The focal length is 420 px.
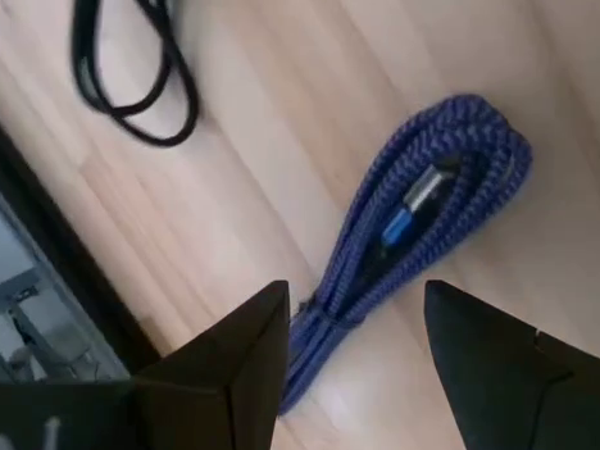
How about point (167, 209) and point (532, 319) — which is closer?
point (532, 319)

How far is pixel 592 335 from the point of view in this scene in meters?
0.10

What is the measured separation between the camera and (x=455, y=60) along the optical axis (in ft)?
0.31

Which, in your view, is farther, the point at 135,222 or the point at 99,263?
the point at 99,263

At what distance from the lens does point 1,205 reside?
0.730 feet

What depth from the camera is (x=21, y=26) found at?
0.18 m

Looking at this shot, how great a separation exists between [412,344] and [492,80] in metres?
0.08

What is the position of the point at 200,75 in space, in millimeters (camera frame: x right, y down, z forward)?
(-32, -49, 137)

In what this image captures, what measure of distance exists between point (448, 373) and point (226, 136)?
0.328 ft

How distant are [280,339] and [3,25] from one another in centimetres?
19.4

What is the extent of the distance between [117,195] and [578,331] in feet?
0.60

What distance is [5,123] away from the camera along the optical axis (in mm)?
223

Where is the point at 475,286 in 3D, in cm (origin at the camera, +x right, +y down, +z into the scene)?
(4.9, 1.7, 11.3)

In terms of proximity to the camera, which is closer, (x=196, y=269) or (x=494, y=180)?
(x=494, y=180)

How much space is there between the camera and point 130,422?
0.119 ft

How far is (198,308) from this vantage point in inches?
7.67

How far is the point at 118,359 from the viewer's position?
223 mm
